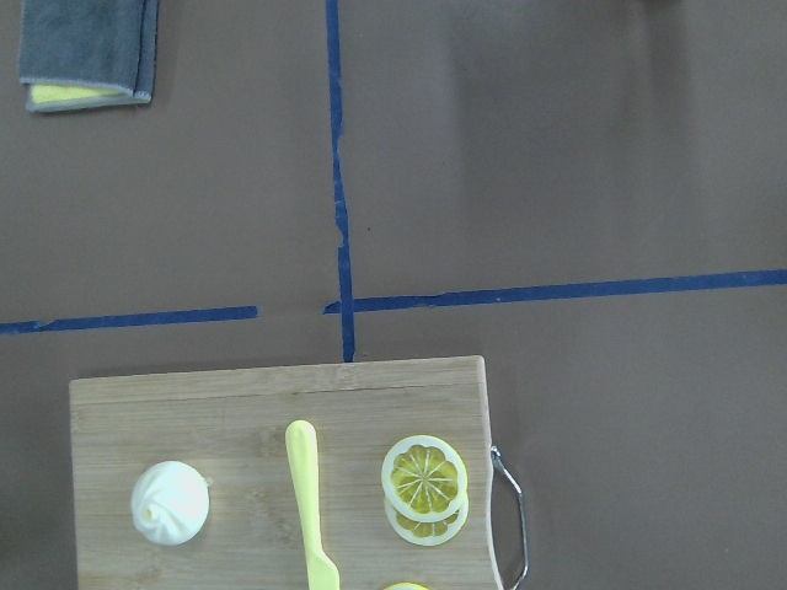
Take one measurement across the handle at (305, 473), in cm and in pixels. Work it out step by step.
Real size ≈ 9.2 cm
Endpoints: (298, 420), (316, 549)
Size in pixels = sqrt((316 - 298)^2 + (549 - 420)^2) = 130 px
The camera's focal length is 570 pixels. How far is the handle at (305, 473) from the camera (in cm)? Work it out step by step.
Depth = focal length * real size / size in pixels = 570 * 9.2 / 130 = 40.3 cm
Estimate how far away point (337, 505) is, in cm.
40.8
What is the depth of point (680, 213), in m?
0.388
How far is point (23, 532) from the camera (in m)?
0.477
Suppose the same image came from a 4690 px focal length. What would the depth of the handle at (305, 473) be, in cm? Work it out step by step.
Depth = focal length * real size / size in pixels = 4690 * 9.2 / 130 = 331.9 cm
